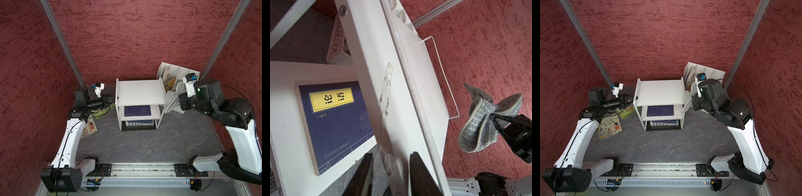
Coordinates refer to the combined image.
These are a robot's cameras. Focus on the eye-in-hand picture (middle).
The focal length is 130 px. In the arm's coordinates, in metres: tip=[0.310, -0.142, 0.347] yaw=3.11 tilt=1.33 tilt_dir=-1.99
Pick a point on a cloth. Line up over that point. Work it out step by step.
Cloth: pixel (477, 130)
Going straight down, the gripper lands at: (392, 158)
Offset right in the picture ~ 0.281 m
Offset up in the picture ~ 0.090 m
Picture right, in the arm's axes = (cos(yaw), sin(yaw)) = (cos(3.11), sin(3.11)) = (-1.000, 0.032)
Picture up, in the arm's axes = (-sin(yaw), cos(yaw)) = (-0.032, -1.000)
Move = offset right * picture right + offset up * picture up = 0.281 * (-1.000, 0.032) + 0.090 * (-0.032, -1.000) = (-0.284, -0.081) m
Target = tip + move = (0.310, -0.142) + (-0.284, -0.081) = (0.026, -0.223) m
Length of the move = sqrt((-0.284)**2 + (-0.081)**2) = 0.295 m
Already lined up (within 0.02 m)? 0.295 >= 0.02, so no
